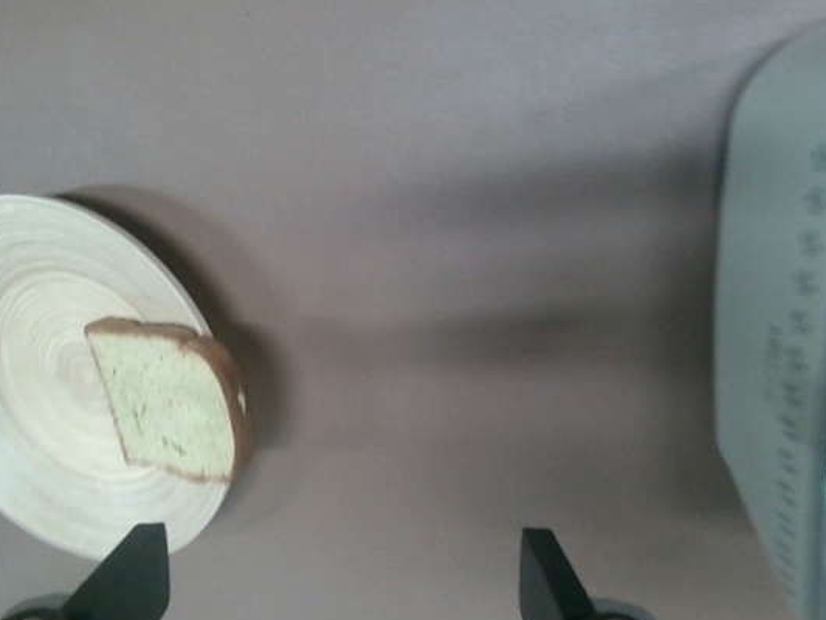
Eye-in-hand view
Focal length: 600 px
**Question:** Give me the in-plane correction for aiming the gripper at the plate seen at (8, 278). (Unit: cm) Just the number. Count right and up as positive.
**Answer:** -28.1, 6.0

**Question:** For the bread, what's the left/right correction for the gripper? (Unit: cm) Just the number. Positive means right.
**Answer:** -13.5

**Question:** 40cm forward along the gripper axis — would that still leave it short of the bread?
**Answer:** Nope

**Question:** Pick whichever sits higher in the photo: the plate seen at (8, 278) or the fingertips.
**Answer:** The plate seen at (8, 278)

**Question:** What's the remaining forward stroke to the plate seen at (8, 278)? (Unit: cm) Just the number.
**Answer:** 30.7

